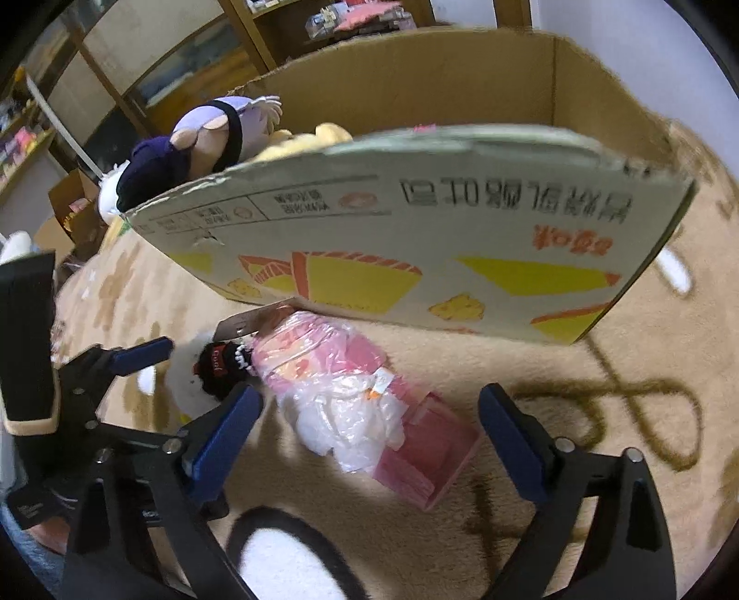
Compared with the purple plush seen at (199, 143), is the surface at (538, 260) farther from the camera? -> no
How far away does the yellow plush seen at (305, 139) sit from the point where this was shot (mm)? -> 147 millimeters
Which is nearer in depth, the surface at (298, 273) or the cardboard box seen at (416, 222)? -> the cardboard box seen at (416, 222)
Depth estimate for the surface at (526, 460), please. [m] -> 0.067 meters
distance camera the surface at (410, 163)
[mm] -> 53 millimeters
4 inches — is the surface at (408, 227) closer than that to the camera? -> yes
